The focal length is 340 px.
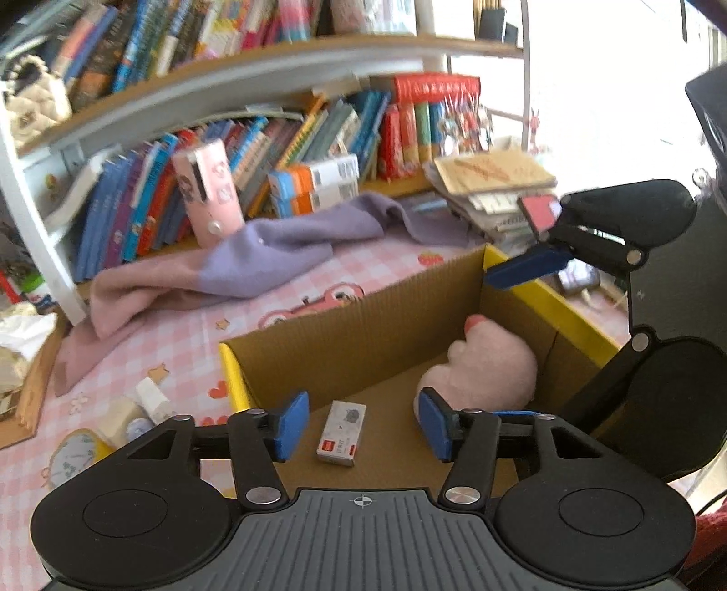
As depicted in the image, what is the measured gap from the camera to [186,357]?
375 millimetres

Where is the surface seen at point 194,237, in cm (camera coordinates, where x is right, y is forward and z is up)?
(-30.2, 55.0, 10.7)

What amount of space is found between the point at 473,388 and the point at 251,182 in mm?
485

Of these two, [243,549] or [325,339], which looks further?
[325,339]

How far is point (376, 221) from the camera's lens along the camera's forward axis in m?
0.54

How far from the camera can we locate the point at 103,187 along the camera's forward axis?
428 millimetres

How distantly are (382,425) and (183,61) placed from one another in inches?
22.64

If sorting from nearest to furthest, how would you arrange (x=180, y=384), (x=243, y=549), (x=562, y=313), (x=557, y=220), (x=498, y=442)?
1. (x=243, y=549)
2. (x=498, y=442)
3. (x=557, y=220)
4. (x=562, y=313)
5. (x=180, y=384)

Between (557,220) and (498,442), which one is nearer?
(498,442)

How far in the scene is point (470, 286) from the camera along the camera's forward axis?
0.977 ft

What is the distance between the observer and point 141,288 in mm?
403

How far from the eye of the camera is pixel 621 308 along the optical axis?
0.37m

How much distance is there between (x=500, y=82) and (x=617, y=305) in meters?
0.62

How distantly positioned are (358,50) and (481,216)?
0.38 m

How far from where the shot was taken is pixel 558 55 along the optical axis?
2.647 feet

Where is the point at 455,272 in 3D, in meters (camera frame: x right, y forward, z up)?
(0.079, 0.284, 0.020)

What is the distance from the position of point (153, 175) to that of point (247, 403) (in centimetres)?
45.8

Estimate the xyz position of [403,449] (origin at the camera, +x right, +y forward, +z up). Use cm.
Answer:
(3.4, 26.5, -13.0)

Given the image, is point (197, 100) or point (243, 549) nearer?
point (243, 549)

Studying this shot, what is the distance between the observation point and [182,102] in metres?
0.53

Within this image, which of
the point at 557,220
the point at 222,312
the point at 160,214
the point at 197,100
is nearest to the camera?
the point at 557,220

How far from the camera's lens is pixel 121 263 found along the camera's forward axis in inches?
19.77

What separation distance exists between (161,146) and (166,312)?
0.884 ft
